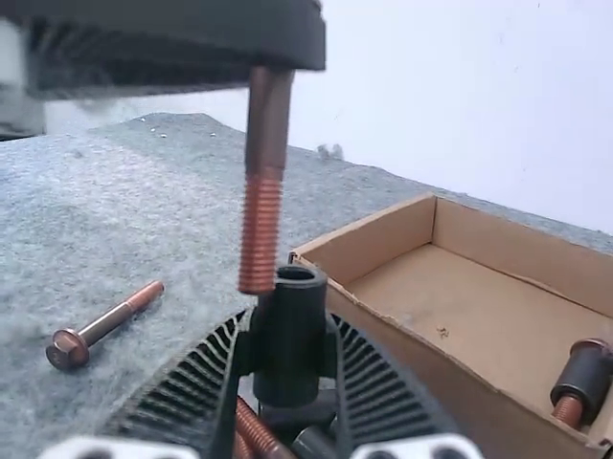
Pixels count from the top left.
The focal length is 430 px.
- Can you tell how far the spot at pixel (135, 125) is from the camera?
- I'd estimate 63.2 cm.
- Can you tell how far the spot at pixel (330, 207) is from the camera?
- I'd estimate 40.4 cm.
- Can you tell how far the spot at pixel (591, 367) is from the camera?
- I'd estimate 20.2 cm.
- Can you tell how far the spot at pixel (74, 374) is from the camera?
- I'd estimate 21.0 cm.
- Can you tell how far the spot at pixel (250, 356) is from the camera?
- I'd estimate 11.6 cm.
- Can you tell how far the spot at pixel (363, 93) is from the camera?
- I'd estimate 48.3 cm.
